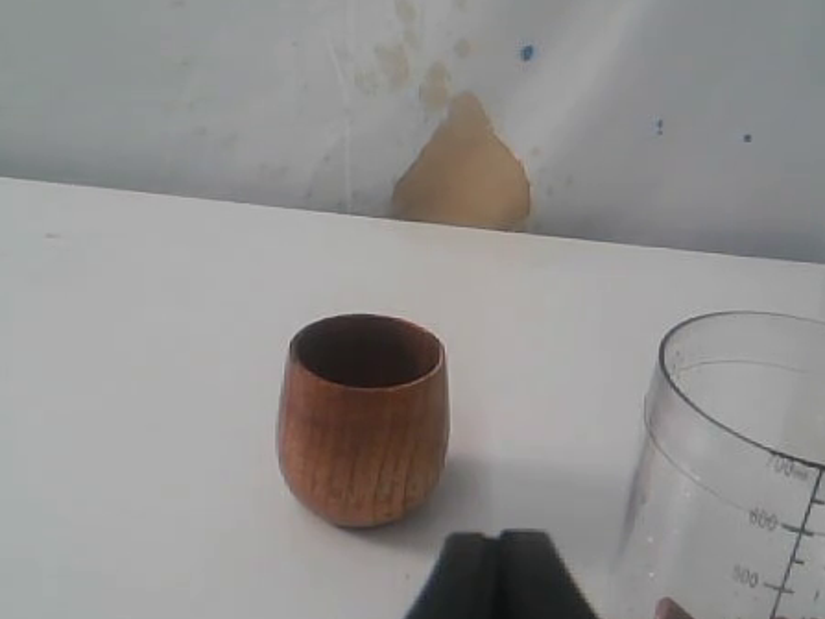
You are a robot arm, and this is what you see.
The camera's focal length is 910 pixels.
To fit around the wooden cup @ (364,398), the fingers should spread 6.8cm.
